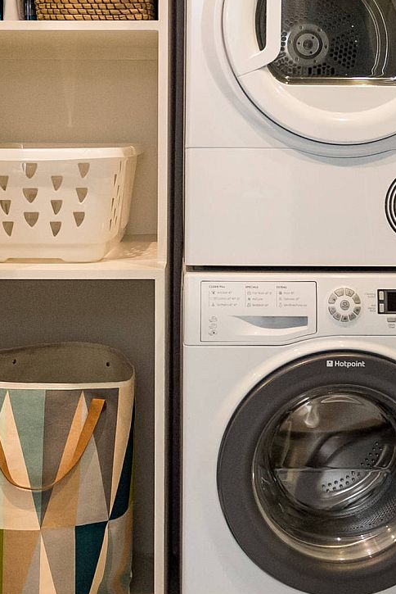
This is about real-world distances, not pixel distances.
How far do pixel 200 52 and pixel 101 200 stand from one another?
0.42 m

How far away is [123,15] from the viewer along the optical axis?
6.81 ft

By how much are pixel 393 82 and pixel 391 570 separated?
37.8 inches

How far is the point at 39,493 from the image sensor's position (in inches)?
85.8

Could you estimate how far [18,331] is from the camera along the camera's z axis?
2664 mm

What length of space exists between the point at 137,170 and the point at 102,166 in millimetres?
524

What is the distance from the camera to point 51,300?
265 centimetres

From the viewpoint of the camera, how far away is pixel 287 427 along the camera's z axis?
2073 mm

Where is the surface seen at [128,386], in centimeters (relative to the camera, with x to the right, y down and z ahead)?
(-16, 20, 225)

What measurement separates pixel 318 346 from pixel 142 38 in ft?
2.62

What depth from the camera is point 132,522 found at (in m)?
2.46

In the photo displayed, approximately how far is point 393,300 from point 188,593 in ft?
2.34

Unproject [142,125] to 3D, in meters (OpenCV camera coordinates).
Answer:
(-0.15, -0.46, 2.57)

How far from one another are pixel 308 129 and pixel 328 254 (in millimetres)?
258

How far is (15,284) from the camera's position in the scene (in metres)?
2.64

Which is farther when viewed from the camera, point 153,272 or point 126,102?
point 126,102

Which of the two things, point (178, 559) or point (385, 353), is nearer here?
point (385, 353)

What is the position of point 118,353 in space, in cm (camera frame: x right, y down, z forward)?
(-20, 14, 251)

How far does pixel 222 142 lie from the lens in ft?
6.27

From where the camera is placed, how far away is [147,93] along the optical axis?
2.55 m
